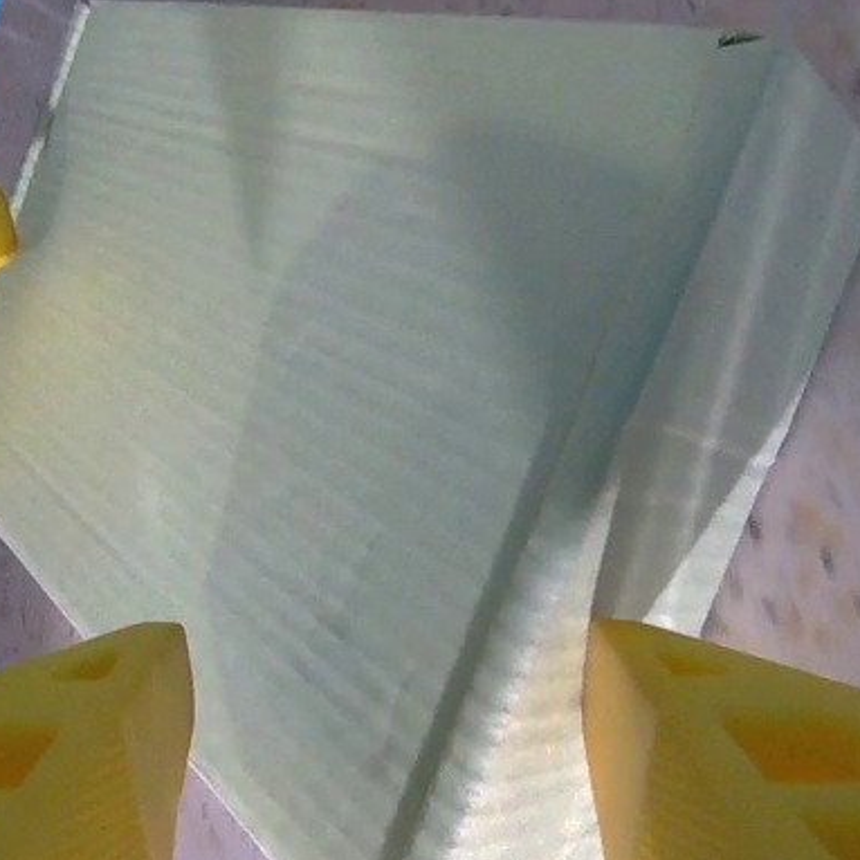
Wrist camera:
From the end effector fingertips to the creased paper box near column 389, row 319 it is 4 cm.
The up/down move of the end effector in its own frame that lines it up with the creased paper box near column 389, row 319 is 3 cm up.
